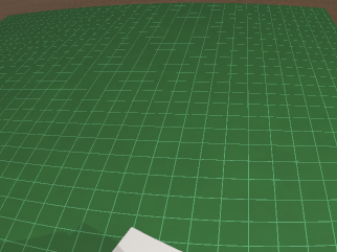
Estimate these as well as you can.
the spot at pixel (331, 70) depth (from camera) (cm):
50.6
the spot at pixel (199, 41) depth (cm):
63.0
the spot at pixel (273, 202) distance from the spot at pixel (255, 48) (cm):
35.3
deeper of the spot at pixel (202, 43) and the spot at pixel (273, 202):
spot at pixel (202, 43)
